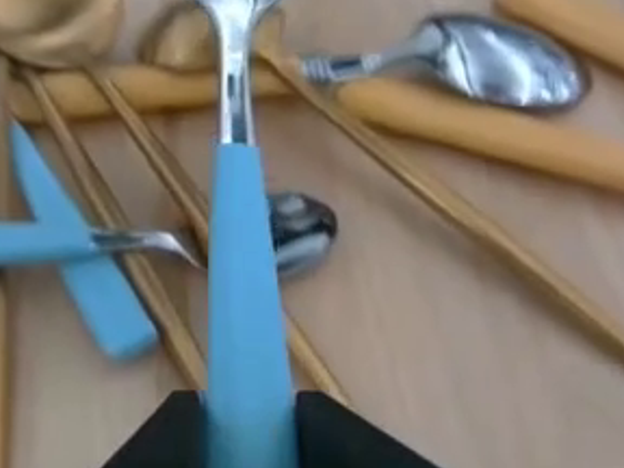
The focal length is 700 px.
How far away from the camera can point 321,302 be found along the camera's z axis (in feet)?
0.640

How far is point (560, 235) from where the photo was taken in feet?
0.712

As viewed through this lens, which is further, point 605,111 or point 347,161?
point 605,111

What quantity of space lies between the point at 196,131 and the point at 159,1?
0.219 ft

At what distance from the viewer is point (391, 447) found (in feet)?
0.278

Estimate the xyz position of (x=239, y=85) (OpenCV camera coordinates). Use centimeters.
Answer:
(-1.4, -2.8, 13.6)

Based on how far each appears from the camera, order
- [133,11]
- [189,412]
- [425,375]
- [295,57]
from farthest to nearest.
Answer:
[133,11] > [295,57] > [425,375] > [189,412]

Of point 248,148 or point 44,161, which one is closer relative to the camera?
point 248,148

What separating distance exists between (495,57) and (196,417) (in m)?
0.187

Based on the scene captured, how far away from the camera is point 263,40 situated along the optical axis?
0.230 m

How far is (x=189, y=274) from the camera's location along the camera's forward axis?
195 mm

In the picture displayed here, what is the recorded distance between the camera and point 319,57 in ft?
0.778

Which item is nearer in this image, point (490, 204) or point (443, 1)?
point (490, 204)

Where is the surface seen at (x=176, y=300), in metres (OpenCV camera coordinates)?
(-0.038, 0.018, 0.190)

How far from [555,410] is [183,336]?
0.314 ft

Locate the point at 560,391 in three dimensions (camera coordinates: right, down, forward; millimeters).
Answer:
(62, 40, 189)

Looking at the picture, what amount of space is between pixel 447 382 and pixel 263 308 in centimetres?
9.3

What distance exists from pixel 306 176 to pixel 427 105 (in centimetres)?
4.4

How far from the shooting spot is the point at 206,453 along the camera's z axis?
0.308 feet

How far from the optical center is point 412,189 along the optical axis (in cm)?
21.4

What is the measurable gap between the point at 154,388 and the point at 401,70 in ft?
0.441

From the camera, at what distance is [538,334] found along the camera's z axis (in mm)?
198

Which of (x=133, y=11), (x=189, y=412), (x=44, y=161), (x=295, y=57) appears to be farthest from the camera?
(x=133, y=11)
